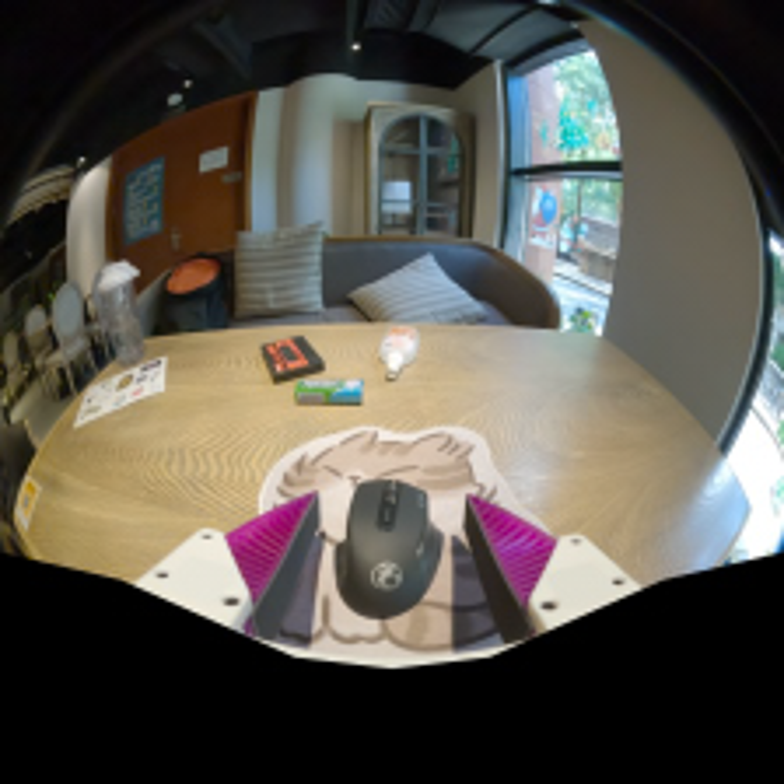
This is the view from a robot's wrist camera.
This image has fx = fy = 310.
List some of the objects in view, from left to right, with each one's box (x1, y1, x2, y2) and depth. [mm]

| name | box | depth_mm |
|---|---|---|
| gray sofa | [140, 238, 560, 336] | 1269 |
| black backpack | [161, 256, 228, 332] | 1084 |
| striped pillow | [234, 220, 322, 318] | 1220 |
| cartoon mouse pad | [259, 427, 546, 658] | 165 |
| black red box | [262, 336, 326, 382] | 447 |
| green blue box | [294, 378, 364, 406] | 370 |
| black computer mouse | [336, 480, 444, 620] | 172 |
| striped pillow | [346, 252, 486, 322] | 1224 |
| wooden glass cabinet | [364, 105, 472, 238] | 1783 |
| white plastic bottle | [378, 326, 420, 382] | 459 |

